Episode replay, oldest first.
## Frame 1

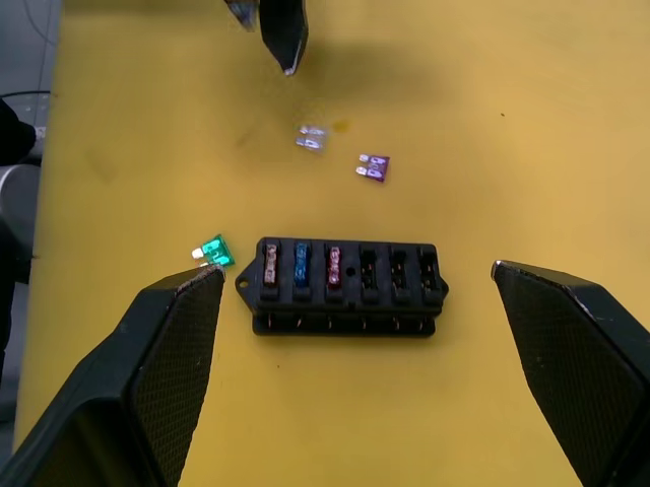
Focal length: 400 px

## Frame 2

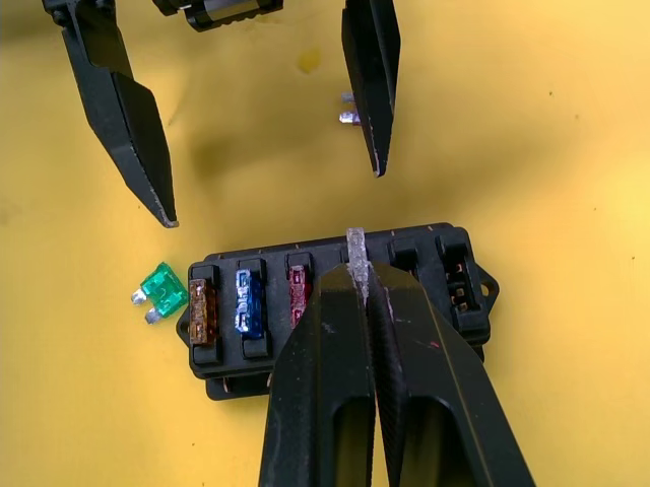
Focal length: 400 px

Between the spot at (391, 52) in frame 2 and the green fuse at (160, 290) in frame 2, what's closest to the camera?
The spot at (391, 52) in frame 2
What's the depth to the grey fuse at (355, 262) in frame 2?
4.0 inches
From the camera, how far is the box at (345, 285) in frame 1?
7.3 inches
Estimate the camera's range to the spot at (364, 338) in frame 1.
7.9 inches
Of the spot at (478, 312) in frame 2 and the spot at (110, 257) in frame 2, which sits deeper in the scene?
The spot at (110, 257) in frame 2
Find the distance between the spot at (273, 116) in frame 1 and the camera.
10.0 inches
